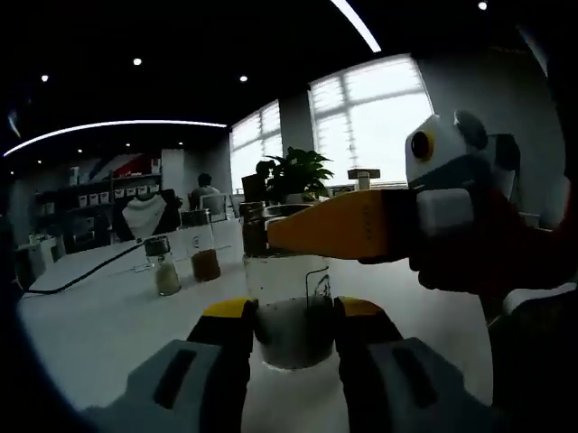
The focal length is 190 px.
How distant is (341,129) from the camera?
2.352 meters

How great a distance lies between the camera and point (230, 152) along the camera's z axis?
4080 millimetres

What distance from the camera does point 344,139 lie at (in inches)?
92.87

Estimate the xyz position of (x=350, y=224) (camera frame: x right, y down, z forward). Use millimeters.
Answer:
(20, 3, 66)

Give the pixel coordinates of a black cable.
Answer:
[79, 279]

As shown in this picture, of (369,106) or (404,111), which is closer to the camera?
(404,111)

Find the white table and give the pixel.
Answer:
[117,338]

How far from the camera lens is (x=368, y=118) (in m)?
2.074

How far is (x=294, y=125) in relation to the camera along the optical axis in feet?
9.143

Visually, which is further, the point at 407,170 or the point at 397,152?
the point at 397,152

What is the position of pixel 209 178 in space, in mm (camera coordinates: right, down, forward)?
(-1294, -564, 2596)

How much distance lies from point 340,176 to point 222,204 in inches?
66.37

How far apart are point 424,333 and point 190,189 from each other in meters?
5.439

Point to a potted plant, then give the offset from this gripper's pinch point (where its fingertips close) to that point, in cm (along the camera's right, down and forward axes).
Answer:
(293, 176), offset (-0.5, -23.7, 76.2)

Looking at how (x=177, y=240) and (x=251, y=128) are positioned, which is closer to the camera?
(x=177, y=240)

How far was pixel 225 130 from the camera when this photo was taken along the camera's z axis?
162.29 inches

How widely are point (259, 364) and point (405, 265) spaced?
26.4 centimetres

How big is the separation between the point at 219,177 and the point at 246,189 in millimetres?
3914

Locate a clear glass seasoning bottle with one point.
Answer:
(287,293)

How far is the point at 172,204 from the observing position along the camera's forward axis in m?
0.944

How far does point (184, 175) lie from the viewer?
443.8 centimetres
